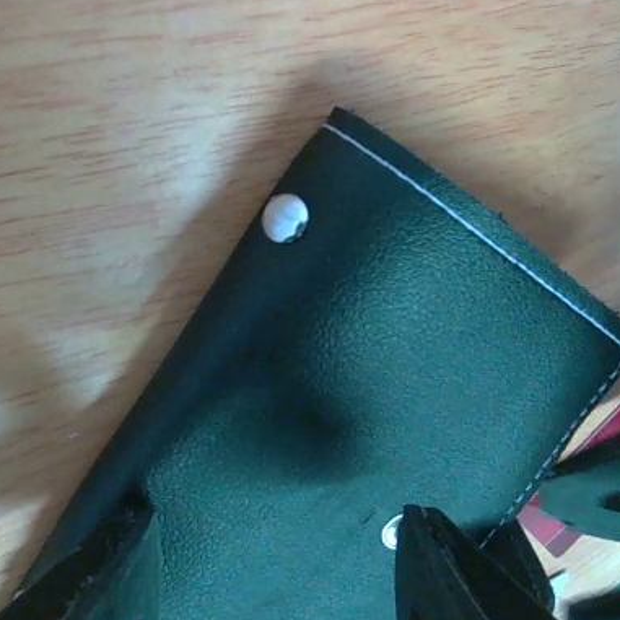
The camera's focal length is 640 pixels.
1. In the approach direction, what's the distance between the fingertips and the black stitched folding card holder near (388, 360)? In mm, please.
I'd say 14 mm.
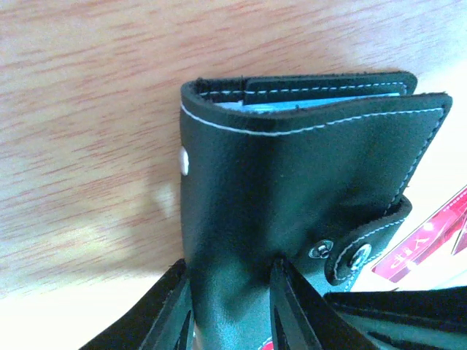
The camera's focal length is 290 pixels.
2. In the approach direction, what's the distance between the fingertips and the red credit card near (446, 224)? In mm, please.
I'd say 74 mm.
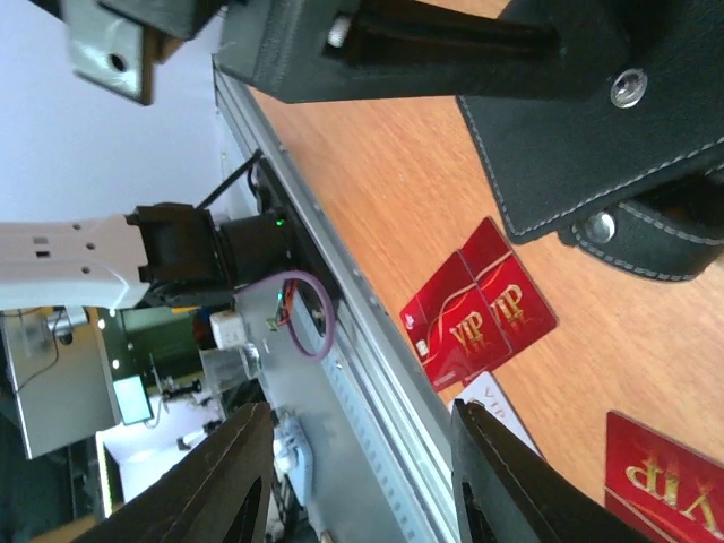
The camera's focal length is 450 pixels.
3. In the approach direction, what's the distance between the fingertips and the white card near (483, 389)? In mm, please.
I'd say 102 mm.
